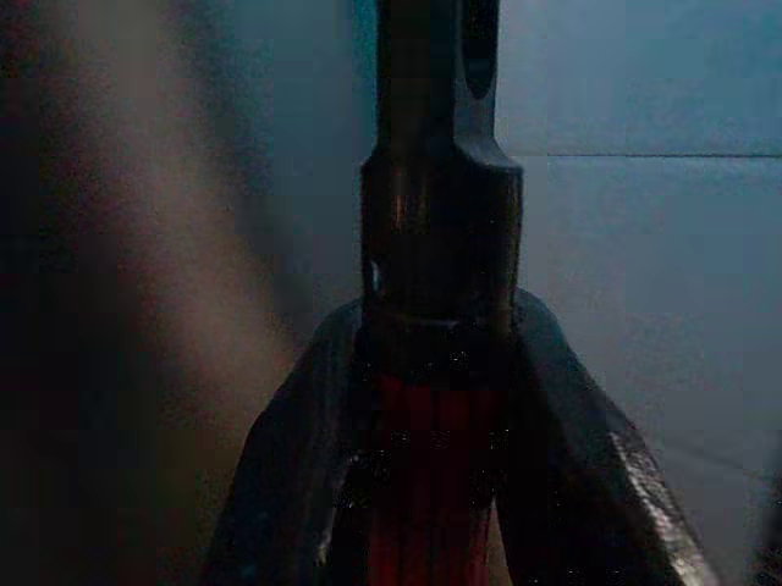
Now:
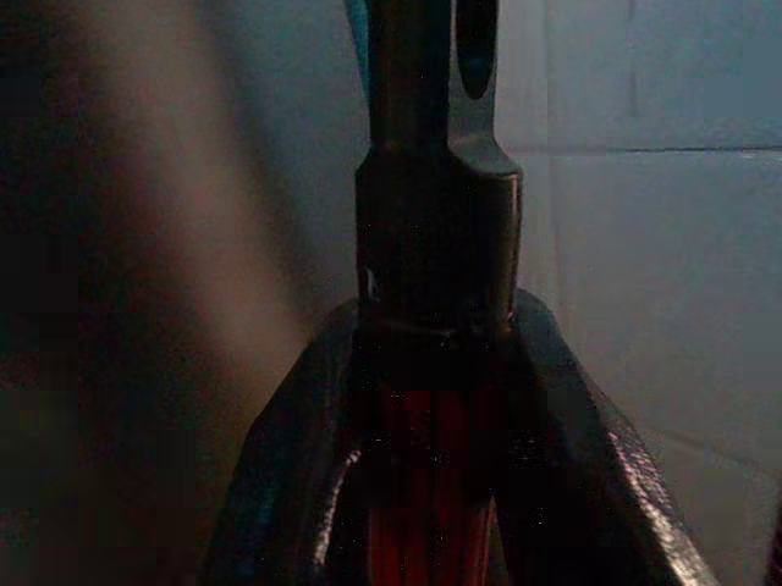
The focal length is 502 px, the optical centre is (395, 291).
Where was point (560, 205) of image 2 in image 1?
[555, 212]
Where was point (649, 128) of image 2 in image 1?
[648, 133]
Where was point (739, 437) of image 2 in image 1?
[739, 443]
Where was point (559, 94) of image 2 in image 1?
[555, 100]
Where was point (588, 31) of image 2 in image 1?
[586, 36]
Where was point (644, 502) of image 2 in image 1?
on the gripper
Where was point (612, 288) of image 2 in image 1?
[609, 295]
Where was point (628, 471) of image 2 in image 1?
on the gripper
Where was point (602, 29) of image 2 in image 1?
[601, 34]
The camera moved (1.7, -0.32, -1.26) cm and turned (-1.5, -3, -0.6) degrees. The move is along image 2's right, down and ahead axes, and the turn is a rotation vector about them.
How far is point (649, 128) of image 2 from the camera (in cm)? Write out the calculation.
Same point in image 1: (648, 133)
Lens distortion: small
Without the rotation = (648, 133) rotated by (1.5, 3, 0.6) degrees = (686, 117)
Parallax in x = 686 - 649 = 37 px
Pixels from centre = 686 - 395 = 291 px
Depth = (focal length × move right - pixels from centre × move ahead) / parallax = (502 × 1.7 - 291 × (-1.26)) / 37 = (853.4 - (-366.66)) / 37 = 1220.06 / 37 = 33.0 cm
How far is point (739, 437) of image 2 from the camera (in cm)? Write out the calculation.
Same point in image 1: (739, 443)
Lens distortion: small
Without the rotation = (739, 443) rotated by (1.5, 3, 0.6) degrees = (775, 438)
Parallax in x = 775 - 739 = 36 px
Pixels from centre = 775 - 395 = 380 px
Depth = (focal length × move right - pixels from centre × move ahead) / parallax = (502 × 1.7 - 380 × (-1.26)) / 36 = (853.4 - (-478.8)) / 36 = 1332.2 / 36 = 37.0 cm
